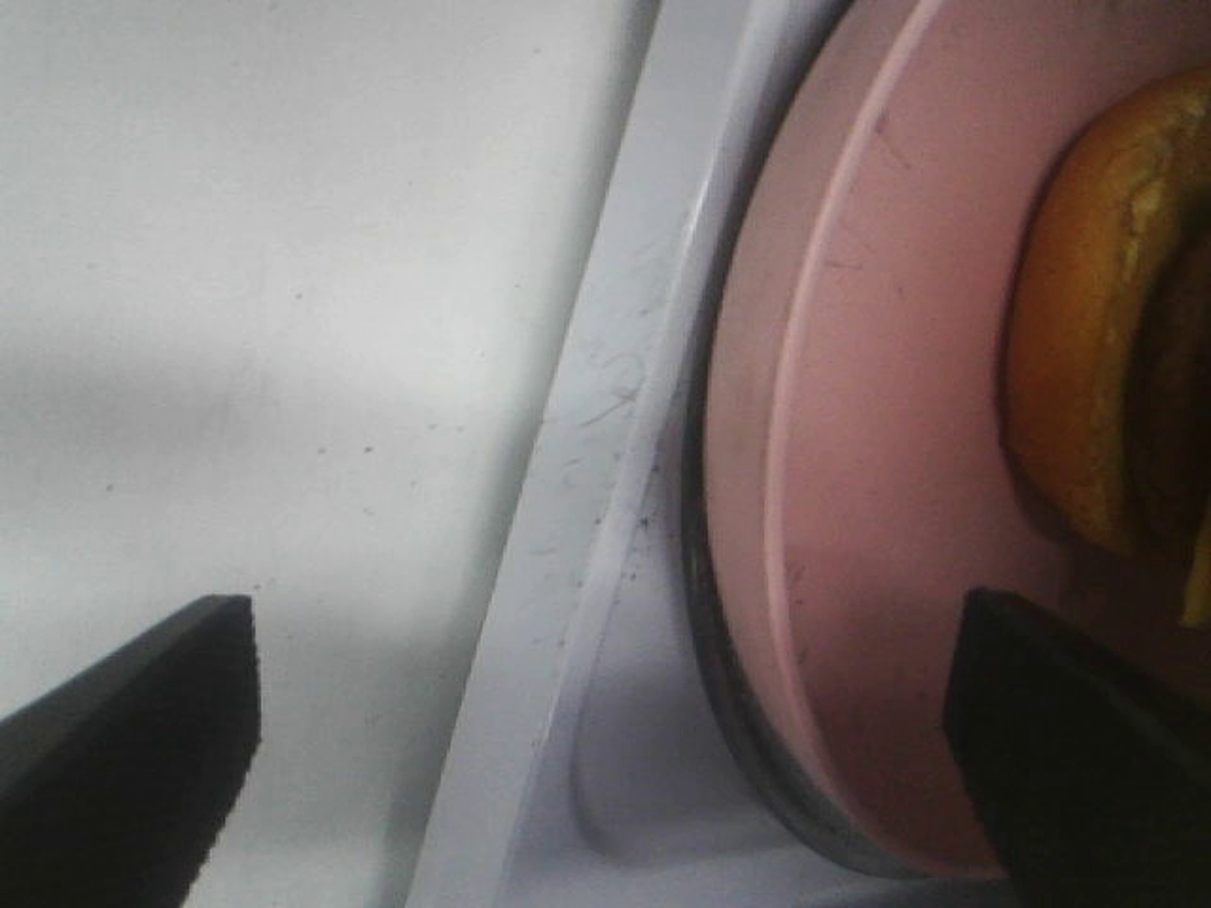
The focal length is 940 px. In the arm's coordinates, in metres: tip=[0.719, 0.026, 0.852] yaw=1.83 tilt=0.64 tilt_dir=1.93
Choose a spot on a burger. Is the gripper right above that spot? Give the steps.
Burger: pixel (1096, 362)
Going straight down, the gripper lands at: (338, 470)
Error right in the picture ≈ 0.128 m
Error up in the picture ≈ 0.020 m
Picture right, in the arm's axes = (cos(yaw), sin(yaw)) = (cos(1.83), sin(1.83)) = (-0.256, 0.967)
Picture up, in the arm's axes = (-sin(yaw), cos(yaw)) = (-0.967, -0.256)
Move = error right × picture right + error up × picture up = 0.128 × (-0.256, 0.967) + 0.020 × (-0.967, -0.256) = (-0.052, 0.119) m
Target = tip + move = (0.719, 0.026) + (-0.052, 0.119) = (0.667, 0.145) m
Length of the move = √((-0.052)² + 0.119²) = 0.130 m
Lined up (within 0.02 m)? 0.130 ≥ 0.02, so no
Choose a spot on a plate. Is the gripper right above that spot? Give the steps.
Plate: pixel (888, 473)
Going straight down, the gripper lands at: (338, 470)
Error right in the picture ≈ 0.097 m
Error up in the picture ≈ -0.005 m
Picture right, in the arm's axes = (cos(yaw), sin(yaw)) = (cos(1.83), sin(1.83)) = (-0.256, 0.967)
Picture up, in the arm's axes = (-sin(yaw), cos(yaw)) = (-0.967, -0.256)
Move = error right × picture right + error up × picture up = 0.097 × (-0.256, 0.967) + (-0.005) × (-0.967, -0.256) = (-0.020, 0.095) m
Target = tip + move = (0.719, 0.026) + (-0.020, 0.095) = (0.699, 0.121) m
Length of the move = √((-0.020)² + 0.095²) = 0.097 m
Lined up (within 0.02 m)? 0.097 ≥ 0.02, so no
